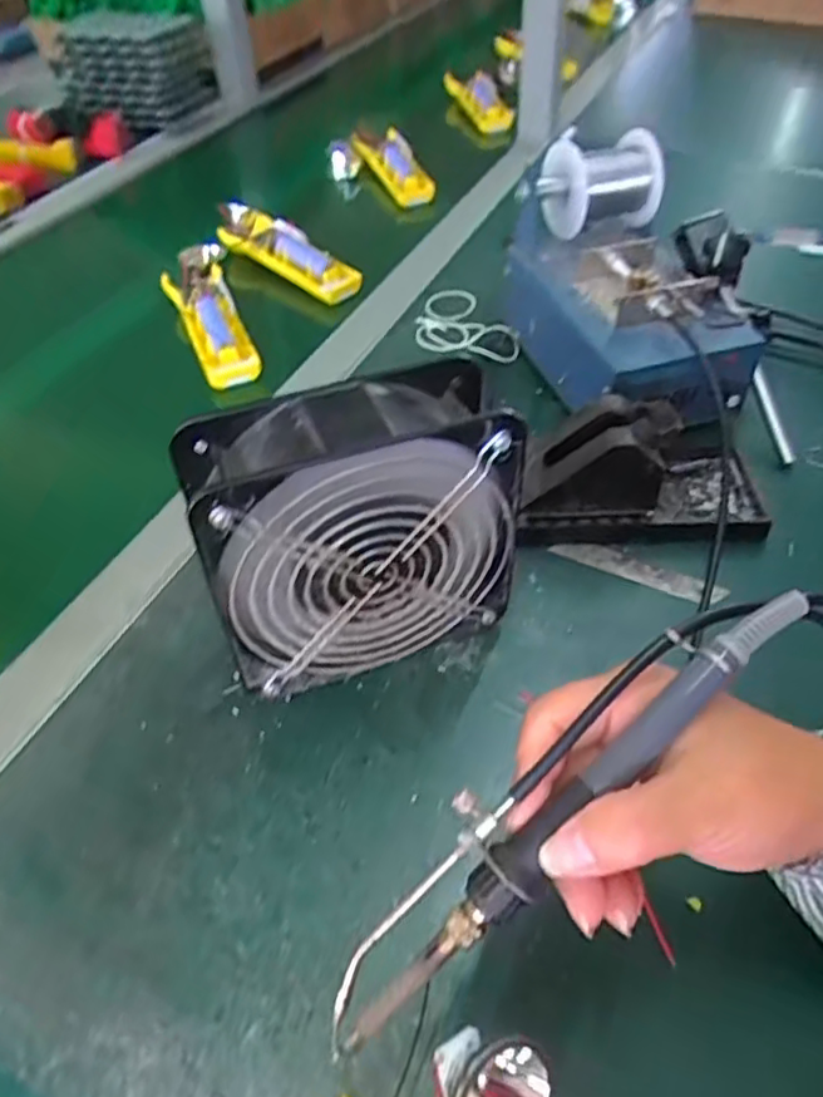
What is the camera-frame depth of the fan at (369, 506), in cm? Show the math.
Opposite edges: (188, 527), (527, 432)
Physical size parallel to the image plane ≈ 17.3 cm
Size in the image = √((527 − 188)² + (527 − 432)²) = 352 px
Focal length ≈ 750 px
Depth = focal length × physical size / size in the image = 750 × 17.3 / 352 = 36.9 cm
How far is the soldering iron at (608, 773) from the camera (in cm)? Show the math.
Opposite edges: (331, 1031), (795, 589)
Physical size parallel to the image plane ≈ 21.0 cm
Size in the image = √((795 − 331)² + (1031 − 589)²) = 641 px
Depth = focal length × physical size / size in the image = 750 × 21.0 / 641 = 24.6 cm
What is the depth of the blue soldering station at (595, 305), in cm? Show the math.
Opposite edges: (505, 266), (764, 348)
Physical size parallel to the image plane ≈ 20.5 cm
Size in the image = √((764 − 505)² + (348 − 266)²) = 272 px
Depth = focal length × physical size / size in the image = 750 × 20.5 / 272 = 56.5 cm
